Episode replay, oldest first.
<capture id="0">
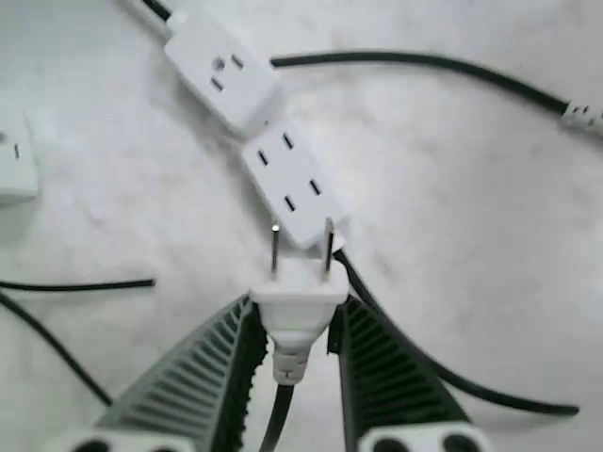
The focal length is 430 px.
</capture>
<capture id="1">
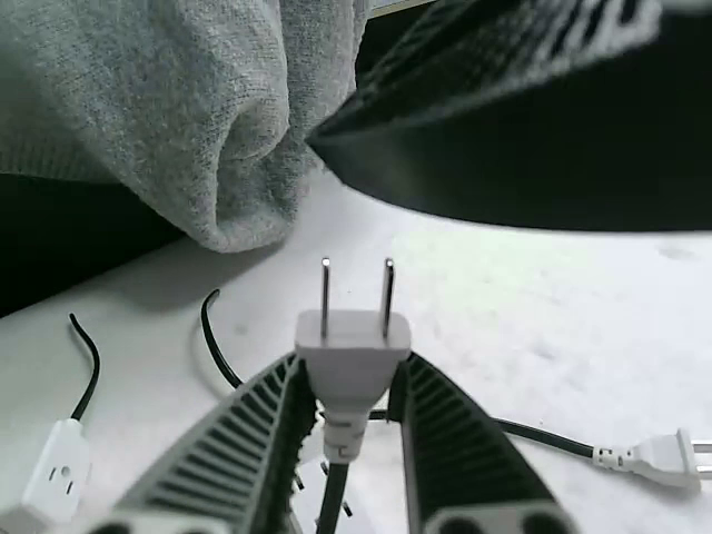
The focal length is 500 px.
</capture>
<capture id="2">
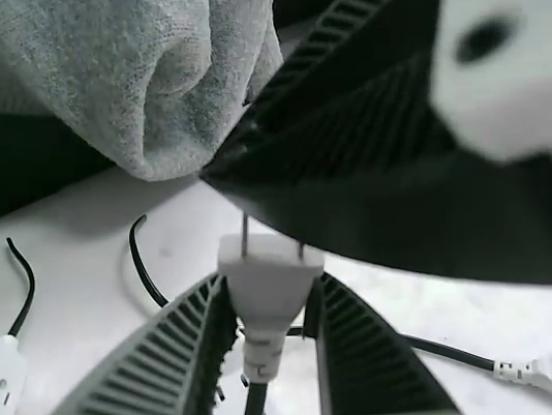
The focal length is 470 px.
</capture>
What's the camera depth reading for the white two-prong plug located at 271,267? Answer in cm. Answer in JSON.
{"answer_cm": 11.8}
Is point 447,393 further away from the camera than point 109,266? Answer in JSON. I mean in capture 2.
{"answer": false}
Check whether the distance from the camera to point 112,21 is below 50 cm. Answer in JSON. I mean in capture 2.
{"answer": true}
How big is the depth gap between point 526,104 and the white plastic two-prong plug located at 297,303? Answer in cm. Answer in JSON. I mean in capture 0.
{"answer_cm": 6.8}
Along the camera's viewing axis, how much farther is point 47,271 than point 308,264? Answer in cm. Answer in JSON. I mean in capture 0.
{"answer_cm": 7.3}
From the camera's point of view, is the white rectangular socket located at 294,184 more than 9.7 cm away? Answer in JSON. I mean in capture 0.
{"answer": true}
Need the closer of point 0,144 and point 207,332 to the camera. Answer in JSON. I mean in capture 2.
{"answer": "point 207,332"}
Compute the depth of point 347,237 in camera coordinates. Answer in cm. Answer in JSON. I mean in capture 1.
{"answer_cm": 38.4}
